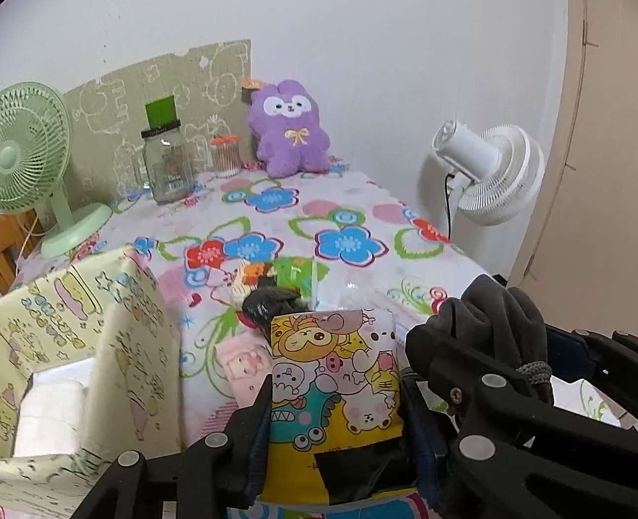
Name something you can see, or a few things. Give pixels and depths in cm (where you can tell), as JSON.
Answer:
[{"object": "yellow cartoon-print soft pack", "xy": [335, 374], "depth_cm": 10.0}, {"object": "pale yellow fabric storage box", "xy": [63, 354]}, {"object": "white floor fan", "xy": [492, 172], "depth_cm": 63.0}, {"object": "purple plush toy", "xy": [287, 128], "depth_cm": 51.7}, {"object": "glass jar", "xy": [165, 162]}, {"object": "green desk fan", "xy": [18, 157]}]

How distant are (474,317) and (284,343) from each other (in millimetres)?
71

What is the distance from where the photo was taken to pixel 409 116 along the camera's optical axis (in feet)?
2.347

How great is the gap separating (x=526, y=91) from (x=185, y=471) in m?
1.207

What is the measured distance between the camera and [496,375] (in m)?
0.068

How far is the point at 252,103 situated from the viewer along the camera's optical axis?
54.6cm

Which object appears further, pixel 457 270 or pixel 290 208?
pixel 290 208

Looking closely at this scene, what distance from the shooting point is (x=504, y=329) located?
0.290ft

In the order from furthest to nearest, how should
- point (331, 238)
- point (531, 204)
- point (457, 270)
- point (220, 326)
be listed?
1. point (531, 204)
2. point (331, 238)
3. point (457, 270)
4. point (220, 326)

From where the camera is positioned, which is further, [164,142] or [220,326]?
[164,142]

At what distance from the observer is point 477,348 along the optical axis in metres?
0.090

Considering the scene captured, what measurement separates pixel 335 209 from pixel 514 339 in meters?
0.353

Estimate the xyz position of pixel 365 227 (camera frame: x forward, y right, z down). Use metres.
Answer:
(0.379, 0.058, -0.041)

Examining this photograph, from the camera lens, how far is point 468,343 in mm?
92

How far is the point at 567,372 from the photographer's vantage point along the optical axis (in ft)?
0.271

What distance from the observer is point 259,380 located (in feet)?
0.647

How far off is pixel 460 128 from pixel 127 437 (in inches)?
29.29

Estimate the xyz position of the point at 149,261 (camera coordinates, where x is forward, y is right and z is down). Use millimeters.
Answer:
(344, -215, -4)
